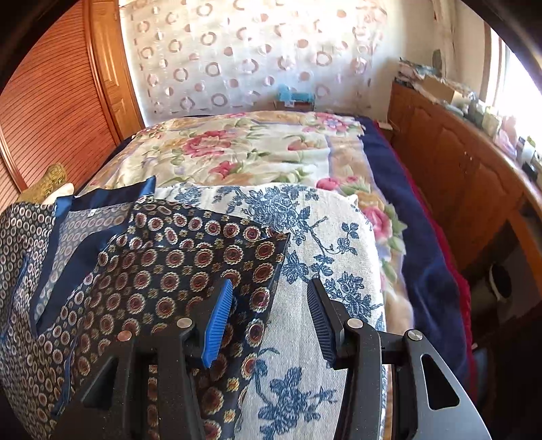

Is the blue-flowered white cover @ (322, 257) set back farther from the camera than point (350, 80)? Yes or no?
No
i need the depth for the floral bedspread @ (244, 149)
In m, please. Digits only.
0.794
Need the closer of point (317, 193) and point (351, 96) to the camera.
point (317, 193)
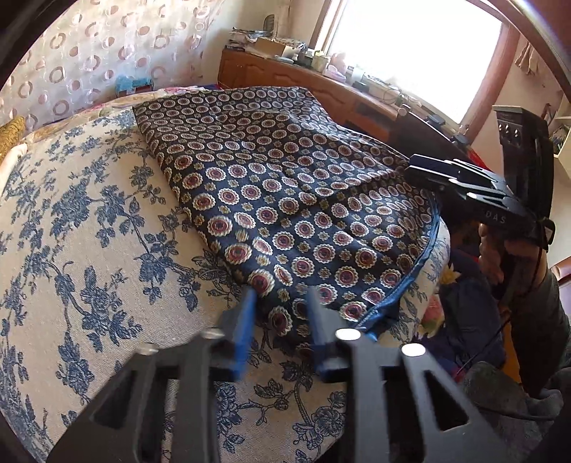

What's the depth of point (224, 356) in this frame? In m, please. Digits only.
0.069
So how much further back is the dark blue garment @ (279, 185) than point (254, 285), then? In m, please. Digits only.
0.056
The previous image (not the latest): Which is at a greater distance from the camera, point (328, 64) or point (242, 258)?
point (328, 64)
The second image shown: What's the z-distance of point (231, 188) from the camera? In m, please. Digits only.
0.161
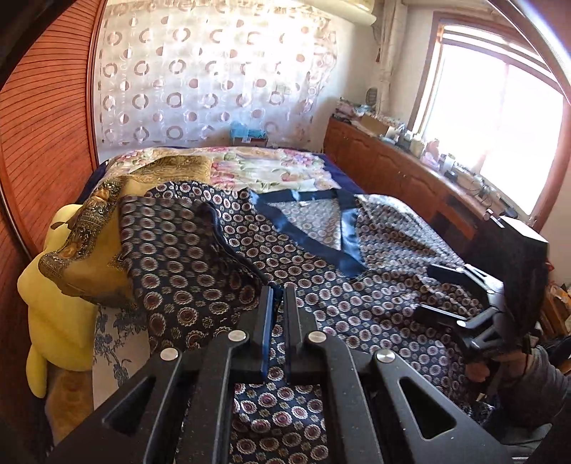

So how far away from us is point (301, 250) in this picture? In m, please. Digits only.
0.333
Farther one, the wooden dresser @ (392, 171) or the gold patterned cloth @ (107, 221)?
wooden dresser
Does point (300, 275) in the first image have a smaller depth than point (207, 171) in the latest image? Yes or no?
Yes
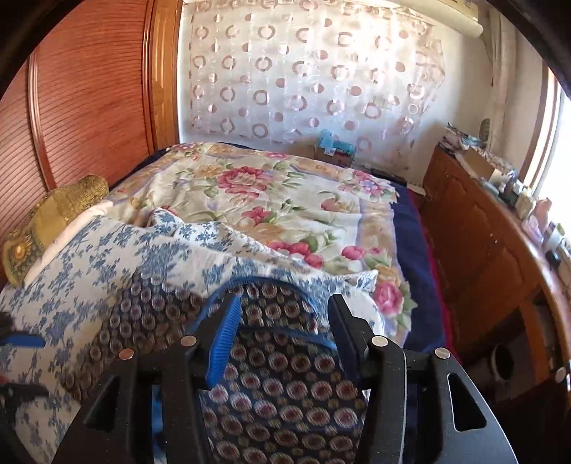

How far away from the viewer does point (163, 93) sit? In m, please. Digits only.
1.465
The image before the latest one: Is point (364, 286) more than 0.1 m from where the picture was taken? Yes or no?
Yes
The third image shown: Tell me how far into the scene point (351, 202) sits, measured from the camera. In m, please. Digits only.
0.465
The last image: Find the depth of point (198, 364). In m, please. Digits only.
0.068
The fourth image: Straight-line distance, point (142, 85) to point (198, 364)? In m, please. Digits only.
1.332
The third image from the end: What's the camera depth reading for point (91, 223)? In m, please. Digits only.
0.127
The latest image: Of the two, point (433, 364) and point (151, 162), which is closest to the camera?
point (433, 364)
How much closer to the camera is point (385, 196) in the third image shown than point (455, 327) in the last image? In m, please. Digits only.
0.439
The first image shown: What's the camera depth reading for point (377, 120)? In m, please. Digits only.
1.596
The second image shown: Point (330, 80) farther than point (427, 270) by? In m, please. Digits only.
0.947
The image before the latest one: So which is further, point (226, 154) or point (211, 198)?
point (226, 154)
